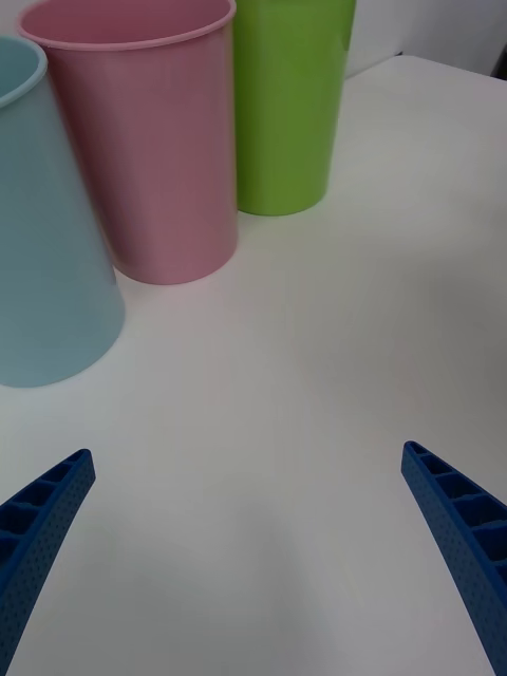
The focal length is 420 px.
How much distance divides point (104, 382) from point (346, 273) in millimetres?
258

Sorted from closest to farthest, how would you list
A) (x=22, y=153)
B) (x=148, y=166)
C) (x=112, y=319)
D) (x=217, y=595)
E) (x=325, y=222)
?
(x=22, y=153) → (x=217, y=595) → (x=148, y=166) → (x=112, y=319) → (x=325, y=222)

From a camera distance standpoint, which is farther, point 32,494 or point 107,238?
point 107,238

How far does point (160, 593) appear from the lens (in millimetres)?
259

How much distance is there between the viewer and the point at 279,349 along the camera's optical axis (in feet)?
1.215

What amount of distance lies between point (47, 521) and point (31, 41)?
26.4cm

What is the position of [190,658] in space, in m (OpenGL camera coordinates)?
(-0.036, -0.188, -0.243)

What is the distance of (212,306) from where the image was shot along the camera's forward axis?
0.396m

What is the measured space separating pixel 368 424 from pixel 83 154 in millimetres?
300

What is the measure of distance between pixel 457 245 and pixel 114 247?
364mm

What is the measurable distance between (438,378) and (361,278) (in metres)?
0.126

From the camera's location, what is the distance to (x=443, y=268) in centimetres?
43.5

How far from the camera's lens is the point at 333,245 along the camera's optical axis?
1.483 feet

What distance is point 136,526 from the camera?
0.280m

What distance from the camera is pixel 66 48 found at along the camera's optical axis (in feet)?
0.790

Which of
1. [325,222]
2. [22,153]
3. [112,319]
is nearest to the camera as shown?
[22,153]

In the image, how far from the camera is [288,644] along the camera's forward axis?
0.251m

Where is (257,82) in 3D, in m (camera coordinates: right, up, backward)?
(0.005, 0.230, -0.368)

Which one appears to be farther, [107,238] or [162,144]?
[107,238]

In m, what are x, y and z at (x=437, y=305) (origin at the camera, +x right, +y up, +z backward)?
(0.183, 0.034, -0.406)

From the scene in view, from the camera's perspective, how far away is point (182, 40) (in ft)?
0.823

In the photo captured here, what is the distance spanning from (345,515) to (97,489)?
0.177 meters

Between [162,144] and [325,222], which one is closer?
[162,144]
